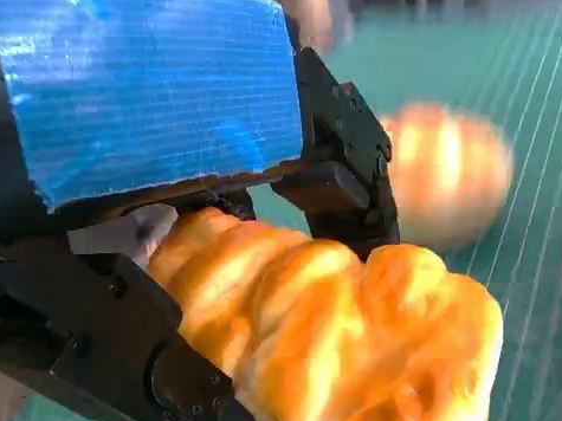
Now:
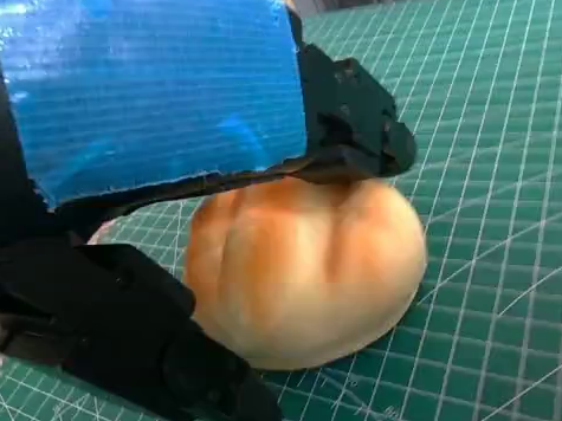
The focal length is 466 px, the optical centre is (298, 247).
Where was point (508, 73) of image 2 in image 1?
[556, 86]
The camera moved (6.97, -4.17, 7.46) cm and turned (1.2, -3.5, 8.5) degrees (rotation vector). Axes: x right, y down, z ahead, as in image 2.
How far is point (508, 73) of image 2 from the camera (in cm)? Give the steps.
Match in image 1: (556, 86)
Lens distortion: small
Without the rotation = (556, 86) rotated by (-1.2, 3.5, -8.5) degrees = (565, 52)
Disparity in x = 565 - 508 = 57 px
Pixels from centre = 565 - 298 = 267 px
Depth = (focal length * move right - pixels from centre * move ahead) / disparity = (466 * 6.97 - 267 * 7.46) / 57 = (3248.02 - 1991.82) / 57 = 1256.2 / 57 = 22.0 cm
